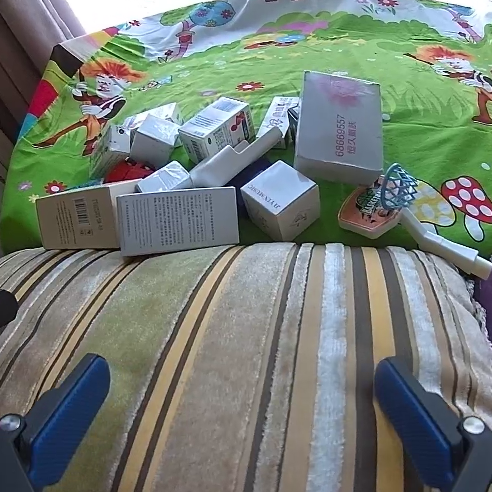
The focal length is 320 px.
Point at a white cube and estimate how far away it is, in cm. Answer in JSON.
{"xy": [282, 200], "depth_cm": 21.3}
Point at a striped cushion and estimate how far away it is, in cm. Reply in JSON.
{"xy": [237, 330], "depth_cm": 13.0}
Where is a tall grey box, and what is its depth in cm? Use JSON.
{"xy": [340, 123], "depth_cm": 21.4}
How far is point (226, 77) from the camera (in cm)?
41.8
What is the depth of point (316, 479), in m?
0.078
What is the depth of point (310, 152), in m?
0.214
